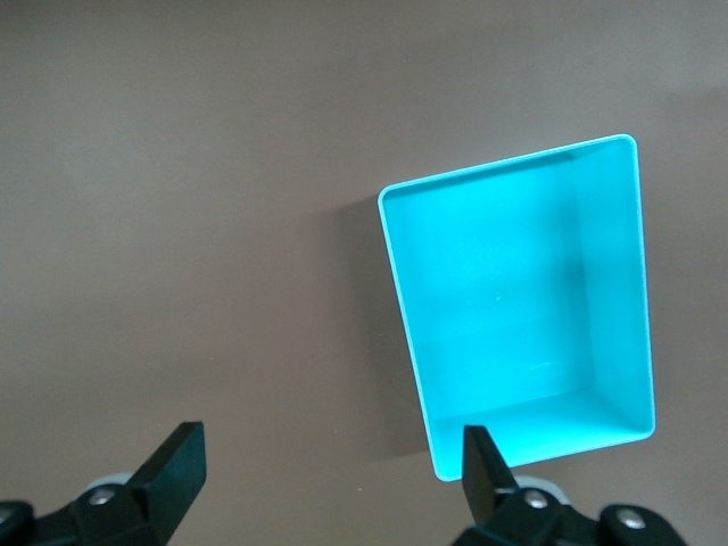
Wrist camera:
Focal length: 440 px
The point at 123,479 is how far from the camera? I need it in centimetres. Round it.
57 centimetres
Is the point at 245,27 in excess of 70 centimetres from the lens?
no
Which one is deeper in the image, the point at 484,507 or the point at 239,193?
the point at 239,193
